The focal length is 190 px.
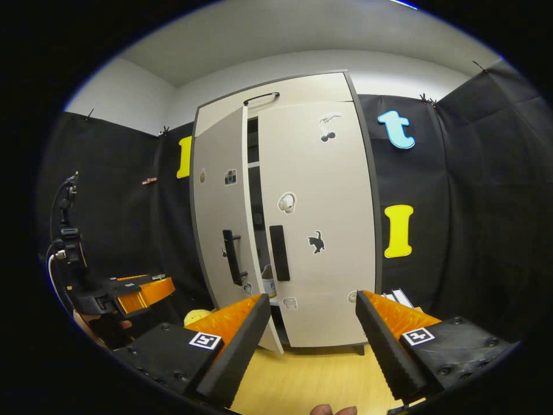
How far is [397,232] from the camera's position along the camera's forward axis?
2.618ft

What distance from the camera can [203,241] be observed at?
0.487 m

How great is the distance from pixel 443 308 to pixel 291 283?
3.529 feet

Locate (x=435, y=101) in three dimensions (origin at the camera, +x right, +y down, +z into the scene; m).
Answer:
(0.990, -0.830, 0.665)

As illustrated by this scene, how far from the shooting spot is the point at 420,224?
75.0cm

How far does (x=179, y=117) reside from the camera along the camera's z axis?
120.9 centimetres

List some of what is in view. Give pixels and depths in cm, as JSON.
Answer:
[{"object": "shoe cabinet", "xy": [306, 92], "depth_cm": 42.7}]

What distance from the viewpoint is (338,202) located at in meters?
0.389

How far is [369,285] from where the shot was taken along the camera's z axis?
1.204ft

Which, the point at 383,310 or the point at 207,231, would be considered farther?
the point at 207,231

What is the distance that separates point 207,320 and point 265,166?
0.392 meters

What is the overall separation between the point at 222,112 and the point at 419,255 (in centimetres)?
117.5

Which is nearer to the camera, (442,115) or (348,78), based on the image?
(348,78)

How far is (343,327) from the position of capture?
0.381 metres

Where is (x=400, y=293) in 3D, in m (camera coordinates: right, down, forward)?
(0.457, 0.375, 0.513)

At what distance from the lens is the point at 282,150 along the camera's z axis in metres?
0.424

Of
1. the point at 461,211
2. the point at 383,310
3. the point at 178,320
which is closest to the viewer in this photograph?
the point at 383,310

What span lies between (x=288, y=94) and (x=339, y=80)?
0.161 m
